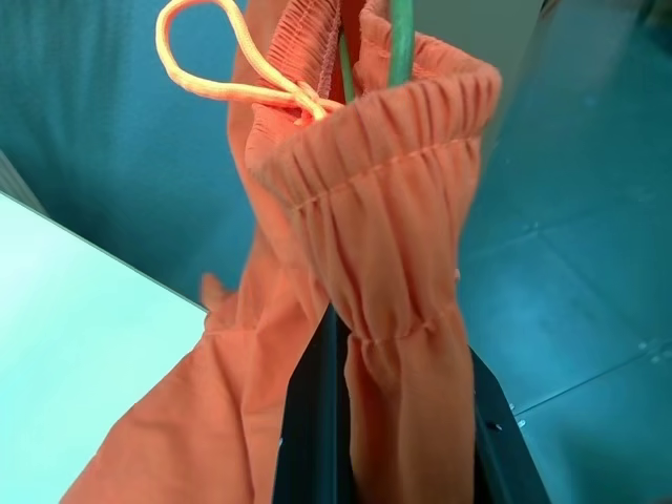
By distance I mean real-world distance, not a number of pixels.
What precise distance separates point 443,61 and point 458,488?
0.235ft

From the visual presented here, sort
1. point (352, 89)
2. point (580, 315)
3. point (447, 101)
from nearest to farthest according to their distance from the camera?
1. point (447, 101)
2. point (352, 89)
3. point (580, 315)

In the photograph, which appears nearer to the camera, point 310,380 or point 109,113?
point 310,380

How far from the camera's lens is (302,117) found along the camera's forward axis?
4.03 inches

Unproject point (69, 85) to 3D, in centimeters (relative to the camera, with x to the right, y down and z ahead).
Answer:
(-35.9, -22.9, 56.1)

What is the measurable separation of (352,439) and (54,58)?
25.83 inches

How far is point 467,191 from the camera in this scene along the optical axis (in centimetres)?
6.6

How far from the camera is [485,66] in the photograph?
69 mm

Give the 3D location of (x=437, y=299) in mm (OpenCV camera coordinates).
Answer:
(16, 7, 63)

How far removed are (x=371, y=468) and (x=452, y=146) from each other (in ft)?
0.169

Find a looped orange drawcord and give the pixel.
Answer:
[226, 59]

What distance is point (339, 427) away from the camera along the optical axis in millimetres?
61

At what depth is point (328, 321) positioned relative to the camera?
0.235 feet

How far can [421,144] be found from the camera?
0.198 feet

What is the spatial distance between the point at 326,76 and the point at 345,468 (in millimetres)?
92

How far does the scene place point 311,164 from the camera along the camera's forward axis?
0.060 m

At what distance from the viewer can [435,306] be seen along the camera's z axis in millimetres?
63

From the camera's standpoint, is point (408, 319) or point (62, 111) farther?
point (62, 111)
